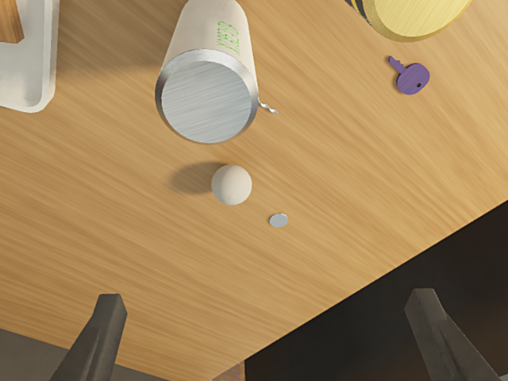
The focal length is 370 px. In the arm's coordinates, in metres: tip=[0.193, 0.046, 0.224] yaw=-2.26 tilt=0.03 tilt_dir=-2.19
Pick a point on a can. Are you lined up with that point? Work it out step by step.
Can: pixel (209, 75)
Spot straight below the gripper: (243, 54)
Error right in the picture: about -0.021 m
Error up in the picture: about 0.036 m (as if seen from straight overhead; perspective puts the point's pixel below the landing spot)
Picture right, in the arm's axes = (cos(yaw), sin(yaw)) = (cos(-2.26), sin(-2.26)) = (-0.636, -0.772)
Picture up, in the arm's axes = (-sin(yaw), cos(yaw)) = (0.772, -0.636)
Move = error right * picture right + error up * picture up = -0.021 * (-0.636, -0.772) + 0.036 * (0.772, -0.636) = (0.041, -0.007) m
Target = tip + move = (0.193, 0.046) + (0.041, -0.007) = (0.234, 0.039) m
Length of the move = sqrt(0.041^2 + (-0.007)^2) = 0.042 m
Lined up (within 0.02 m)? 0.042 >= 0.02, so no
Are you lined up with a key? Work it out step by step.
Key: pixel (410, 76)
Spot straight below the gripper: (243, 54)
Error right in the picture: about 0.145 m
Error up in the picture: about -0.019 m
Picture right, in the arm's axes = (cos(yaw), sin(yaw)) = (cos(-2.26), sin(-2.26)) = (-0.636, -0.772)
Picture up, in the arm's axes = (-sin(yaw), cos(yaw)) = (0.772, -0.636)
Move = error right * picture right + error up * picture up = 0.145 * (-0.636, -0.772) + (-0.019) * (0.772, -0.636) = (-0.107, -0.100) m
Target = tip + move = (0.193, 0.046) + (-0.107, -0.100) = (0.086, -0.054) m
Length of the move = sqrt((-0.107)^2 + (-0.100)^2) = 0.146 m
Lined up (within 0.02 m)? 0.146 >= 0.02, so no
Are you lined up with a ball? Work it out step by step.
Ball: pixel (231, 184)
Spot straight below the gripper: (243, 54)
Error right in the picture: about -0.013 m
Error up in the picture: about -0.108 m
Picture right, in the arm's axes = (cos(yaw), sin(yaw)) = (cos(-2.26), sin(-2.26)) = (-0.636, -0.772)
Picture up, in the arm's axes = (-sin(yaw), cos(yaw)) = (0.772, -0.636)
Move = error right * picture right + error up * picture up = -0.013 * (-0.636, -0.772) + (-0.108) * (0.772, -0.636) = (-0.075, 0.079) m
Target = tip + move = (0.193, 0.046) + (-0.075, 0.079) = (0.118, 0.125) m
Length of the move = sqrt((-0.075)^2 + 0.079^2) = 0.109 m
Lined up (within 0.02 m)? 0.109 >= 0.02, so no
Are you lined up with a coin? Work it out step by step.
Coin: pixel (279, 220)
Spot straight below the gripper: (243, 54)
Error right in the picture: about 0.040 m
Error up in the picture: about -0.189 m
Picture right, in the arm's axes = (cos(yaw), sin(yaw)) = (cos(-2.26), sin(-2.26)) = (-0.636, -0.772)
Picture up, in the arm's axes = (-sin(yaw), cos(yaw)) = (0.772, -0.636)
Move = error right * picture right + error up * picture up = 0.040 * (-0.636, -0.772) + (-0.189) * (0.772, -0.636) = (-0.171, 0.089) m
Target = tip + move = (0.193, 0.046) + (-0.171, 0.089) = (0.022, 0.135) m
Length of the move = sqrt((-0.171)^2 + 0.089^2) = 0.193 m
Lined up (within 0.02 m)? 0.193 >= 0.02, so no
